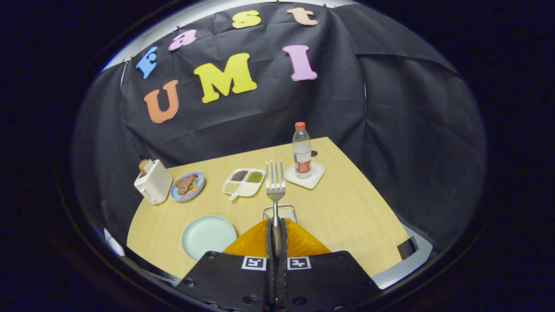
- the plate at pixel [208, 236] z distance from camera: 32 centimeters
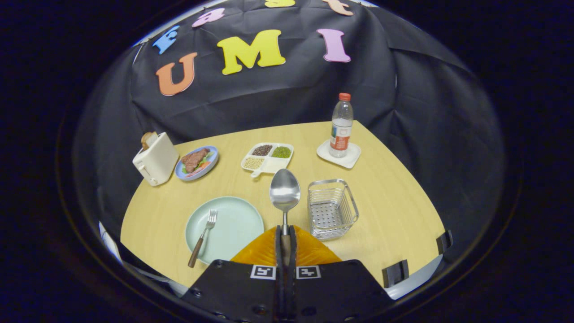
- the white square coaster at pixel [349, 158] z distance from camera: 45 centimeters
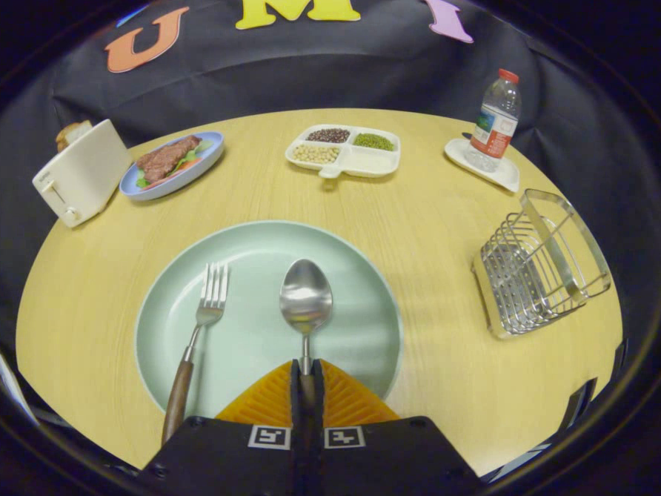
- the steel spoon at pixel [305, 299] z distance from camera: 17 centimeters
